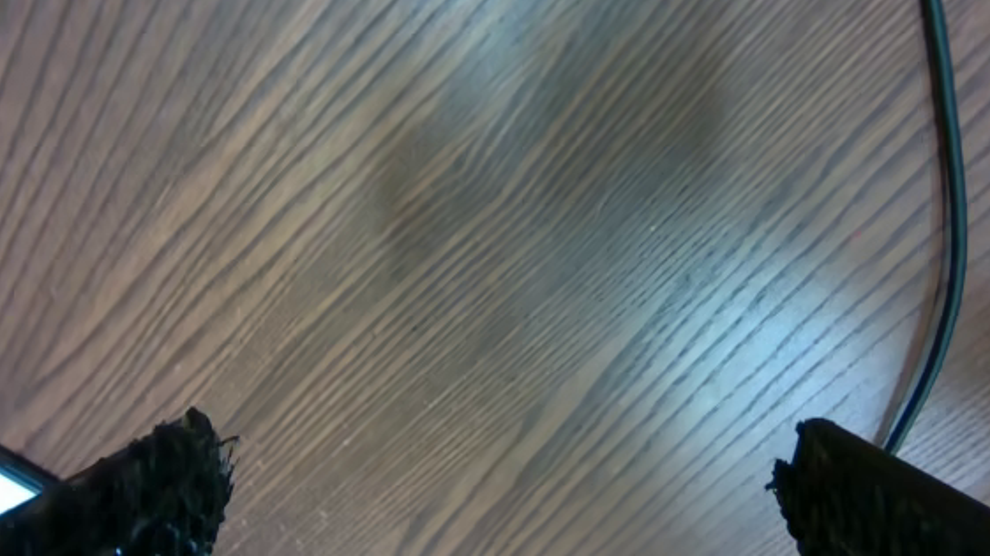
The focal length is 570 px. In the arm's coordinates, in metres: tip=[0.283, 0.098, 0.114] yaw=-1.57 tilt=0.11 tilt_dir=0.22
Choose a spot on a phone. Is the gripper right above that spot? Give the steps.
Phone: pixel (2, 479)
Spot straight below the gripper: (527, 223)
Gap right in the image ≈ -0.230 m
Gap up in the image ≈ -0.120 m
Image right, in the arm's axes = (cos(yaw), sin(yaw)) = (cos(-1.57), sin(-1.57)) = (0.001, -1.000)
Image up, in the arm's axes = (-sin(yaw), cos(yaw)) = (1.000, 0.001)
Move = gap right × image right + gap up × image up = -0.230 × (0.001, -1.000) + (-0.120) × (1.000, 0.001) = (-0.120, 0.230) m
Target = tip + move = (0.283, 0.098) + (-0.120, 0.230) = (0.163, 0.328) m
Distance to move = √((-0.120)² + 0.230²) = 0.259 m
Lined up (within 0.02 m)? 0.259 ≥ 0.02, so no
